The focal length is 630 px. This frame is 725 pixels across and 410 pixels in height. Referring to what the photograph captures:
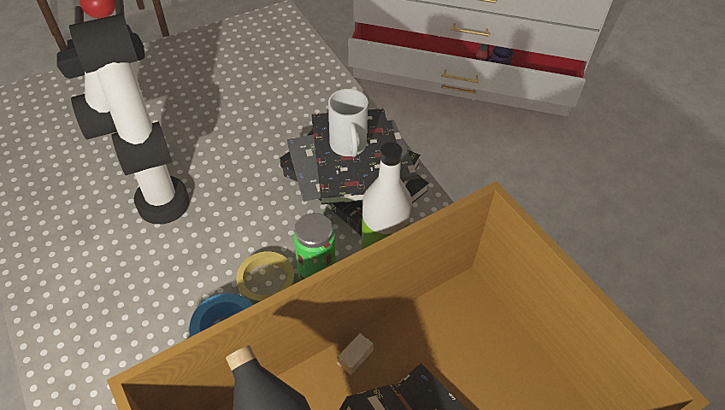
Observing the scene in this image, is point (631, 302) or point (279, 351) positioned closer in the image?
point (279, 351)

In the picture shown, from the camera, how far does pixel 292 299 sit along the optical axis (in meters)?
0.836

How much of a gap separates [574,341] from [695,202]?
154.5 cm

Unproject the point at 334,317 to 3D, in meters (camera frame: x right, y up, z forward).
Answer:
(-0.042, -0.170, 0.947)

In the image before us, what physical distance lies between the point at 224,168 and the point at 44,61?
5.832 feet

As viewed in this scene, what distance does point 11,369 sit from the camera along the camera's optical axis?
5.852 feet

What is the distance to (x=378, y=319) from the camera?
3.431ft

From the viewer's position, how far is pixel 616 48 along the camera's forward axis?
2.704 meters

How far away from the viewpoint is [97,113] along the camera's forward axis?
101.5 cm

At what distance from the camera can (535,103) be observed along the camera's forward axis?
2.424 metres

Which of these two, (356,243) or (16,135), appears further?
(16,135)

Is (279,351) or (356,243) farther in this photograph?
(356,243)

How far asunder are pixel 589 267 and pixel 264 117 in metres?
1.230

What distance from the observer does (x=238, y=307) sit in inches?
40.05

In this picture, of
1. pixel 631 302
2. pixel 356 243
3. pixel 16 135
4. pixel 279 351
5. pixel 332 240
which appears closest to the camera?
pixel 279 351

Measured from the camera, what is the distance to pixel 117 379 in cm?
75.2

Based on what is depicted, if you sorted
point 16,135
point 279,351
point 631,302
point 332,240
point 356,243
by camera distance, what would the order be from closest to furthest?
point 279,351, point 332,240, point 356,243, point 16,135, point 631,302

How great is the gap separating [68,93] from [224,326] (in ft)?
2.748

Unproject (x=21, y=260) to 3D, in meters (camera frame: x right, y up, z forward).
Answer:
(-0.602, -0.097, 1.108)

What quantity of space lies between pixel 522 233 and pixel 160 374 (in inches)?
21.12

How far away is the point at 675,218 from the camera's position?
7.058ft

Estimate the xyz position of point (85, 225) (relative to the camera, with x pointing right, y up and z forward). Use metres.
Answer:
(-0.511, -0.039, 1.155)

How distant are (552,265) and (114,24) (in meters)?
0.731
